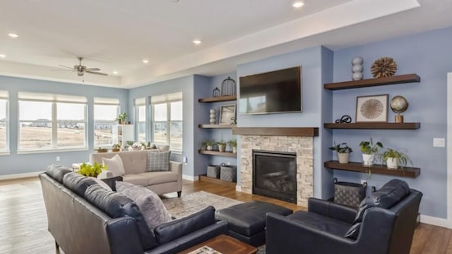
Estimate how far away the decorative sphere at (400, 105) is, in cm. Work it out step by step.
Opposite edges: (390, 104), (408, 104)
True size ≈ 27.8 cm
Apparent size = 408 - 390 = 18 px
Focal length ≈ 260 px
Distance from the camera = focal length · true size / apparent size = 260 · 27.8 / 18 = 401.6 cm
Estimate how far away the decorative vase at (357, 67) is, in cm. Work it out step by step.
Opposite edges: (357, 56), (357, 80)
True size ≈ 38.3 cm
Apparent size = 80 - 56 = 24 px
Distance from the camera = focal length · true size / apparent size = 260 · 38.3 / 24 = 414.9 cm
